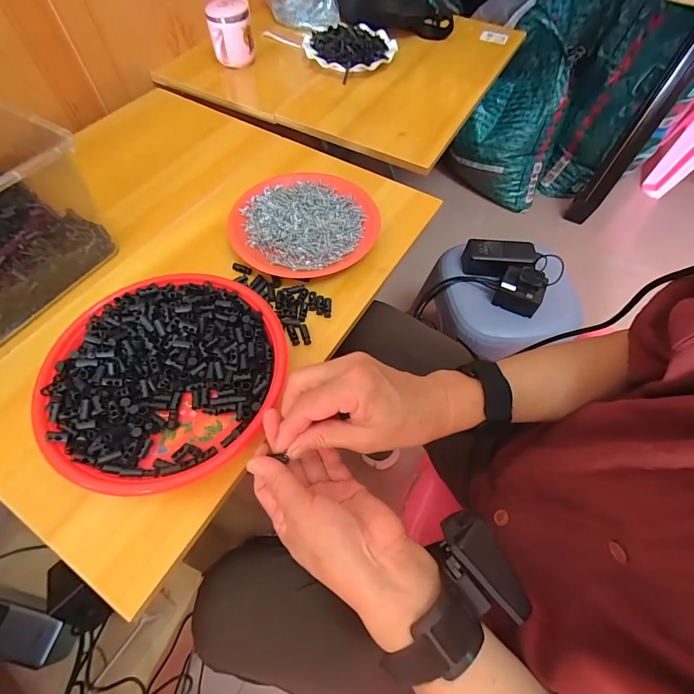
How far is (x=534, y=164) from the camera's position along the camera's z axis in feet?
3.951

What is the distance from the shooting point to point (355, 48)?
27.85 inches

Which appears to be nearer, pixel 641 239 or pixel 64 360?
pixel 64 360

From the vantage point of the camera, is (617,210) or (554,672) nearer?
(554,672)

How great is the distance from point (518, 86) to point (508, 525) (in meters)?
1.357

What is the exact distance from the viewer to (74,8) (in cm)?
58.2

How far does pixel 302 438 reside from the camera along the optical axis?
26.7 centimetres

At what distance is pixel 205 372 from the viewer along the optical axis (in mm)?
373

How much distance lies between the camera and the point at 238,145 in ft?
1.988

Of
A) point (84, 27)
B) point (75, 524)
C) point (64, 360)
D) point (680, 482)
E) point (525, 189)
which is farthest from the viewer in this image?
point (525, 189)

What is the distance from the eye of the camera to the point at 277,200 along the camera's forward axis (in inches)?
19.52

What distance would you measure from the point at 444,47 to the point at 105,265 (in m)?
0.867

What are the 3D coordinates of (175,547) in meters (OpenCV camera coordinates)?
(-0.150, 0.175, 0.316)

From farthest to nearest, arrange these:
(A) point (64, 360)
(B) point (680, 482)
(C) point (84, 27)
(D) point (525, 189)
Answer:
(D) point (525, 189)
(C) point (84, 27)
(A) point (64, 360)
(B) point (680, 482)

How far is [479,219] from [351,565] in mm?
1410

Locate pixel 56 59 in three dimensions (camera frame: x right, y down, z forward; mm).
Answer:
(-470, -465, 585)

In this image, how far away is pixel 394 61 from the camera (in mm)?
742

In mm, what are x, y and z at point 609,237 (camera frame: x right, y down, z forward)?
(1123, -470, 1551)

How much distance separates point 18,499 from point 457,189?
54.10 inches

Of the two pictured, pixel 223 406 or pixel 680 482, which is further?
pixel 223 406

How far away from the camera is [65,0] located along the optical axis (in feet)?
1.860

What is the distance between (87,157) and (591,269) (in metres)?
1.835

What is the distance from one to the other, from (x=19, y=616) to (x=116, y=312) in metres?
0.424
